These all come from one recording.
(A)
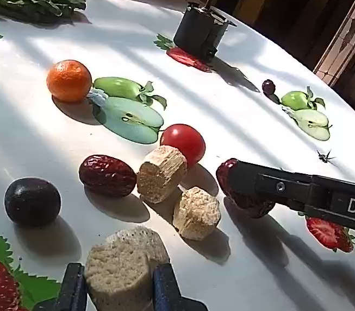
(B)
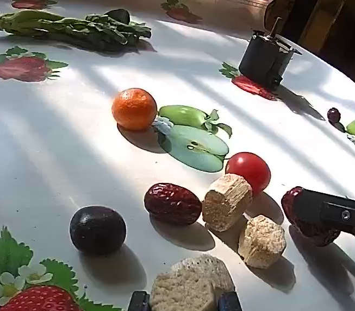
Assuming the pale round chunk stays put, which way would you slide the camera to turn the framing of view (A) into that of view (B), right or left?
Left.
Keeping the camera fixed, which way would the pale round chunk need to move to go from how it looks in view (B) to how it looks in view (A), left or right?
Left.
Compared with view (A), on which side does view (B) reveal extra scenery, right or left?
Left.
